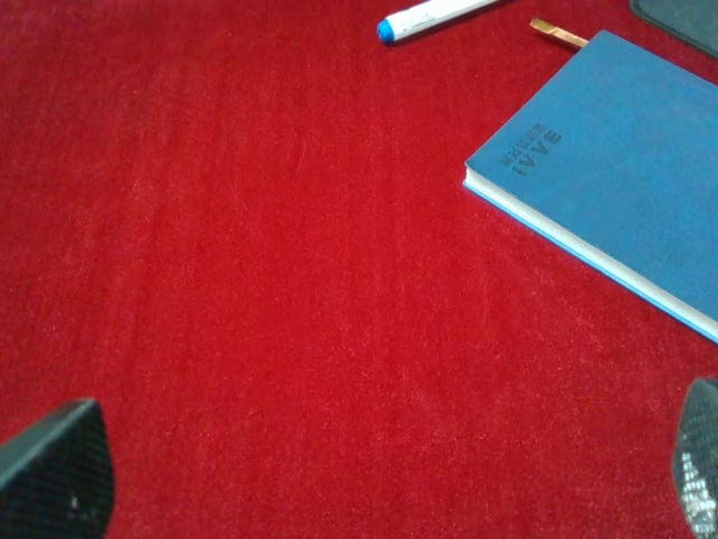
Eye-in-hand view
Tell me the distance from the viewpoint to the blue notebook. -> 15.7in from the camera.
